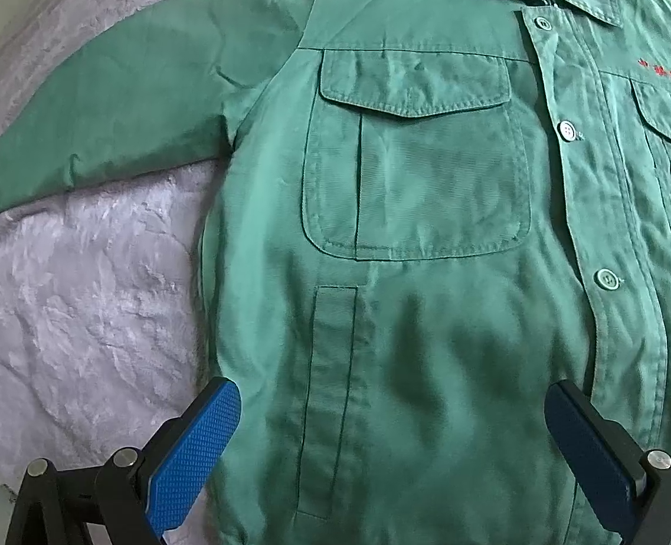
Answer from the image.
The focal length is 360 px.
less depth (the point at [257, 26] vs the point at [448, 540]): the point at [448, 540]
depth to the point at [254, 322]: 20.2 cm
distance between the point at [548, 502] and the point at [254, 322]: 19.5 cm
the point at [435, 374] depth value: 17.5 cm
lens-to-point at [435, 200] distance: 20.6 cm
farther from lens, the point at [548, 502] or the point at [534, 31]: the point at [534, 31]
